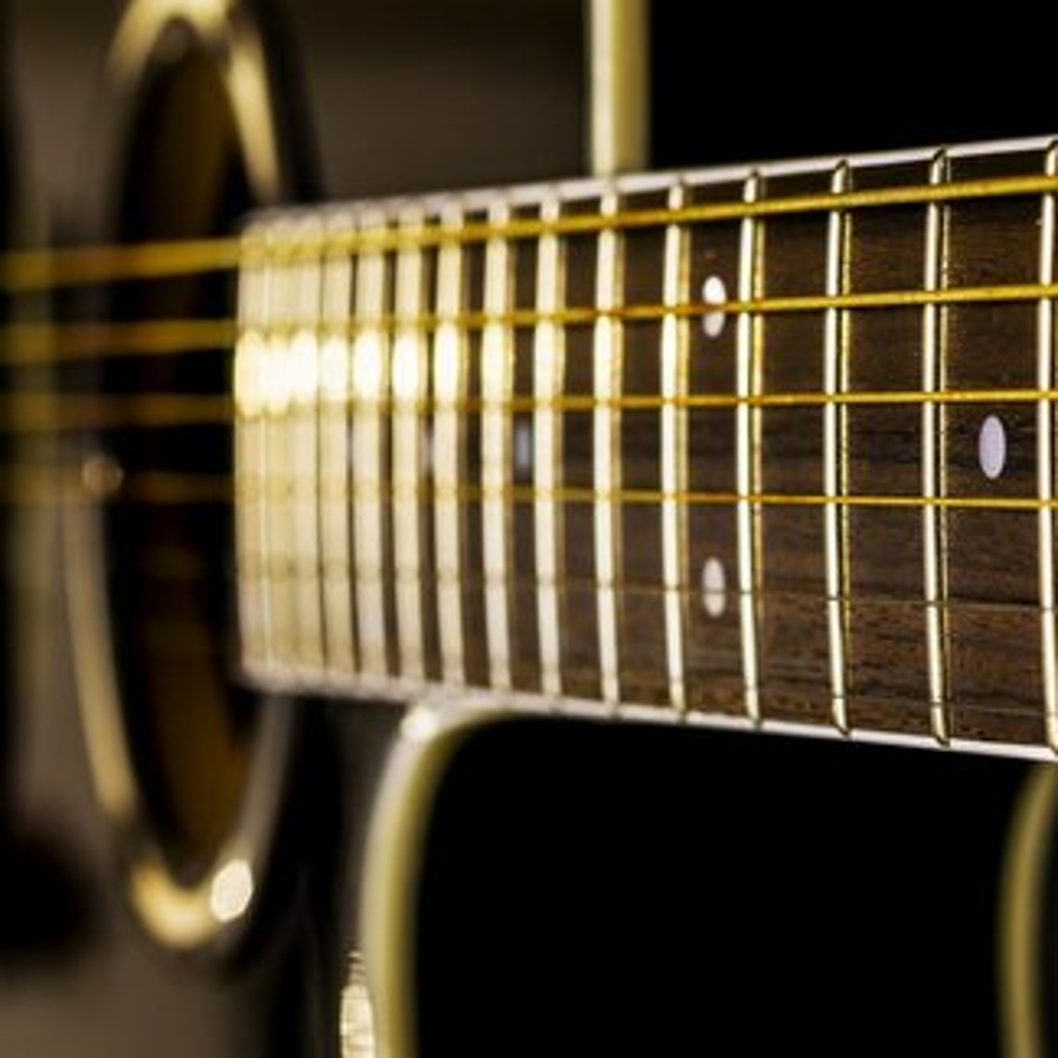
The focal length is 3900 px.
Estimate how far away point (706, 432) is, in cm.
35.4
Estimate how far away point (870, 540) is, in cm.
33.8
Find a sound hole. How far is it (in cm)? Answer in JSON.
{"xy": [177, 475], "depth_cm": 43.8}
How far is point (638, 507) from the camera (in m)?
0.362
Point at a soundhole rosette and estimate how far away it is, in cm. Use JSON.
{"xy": [181, 543], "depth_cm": 43.7}
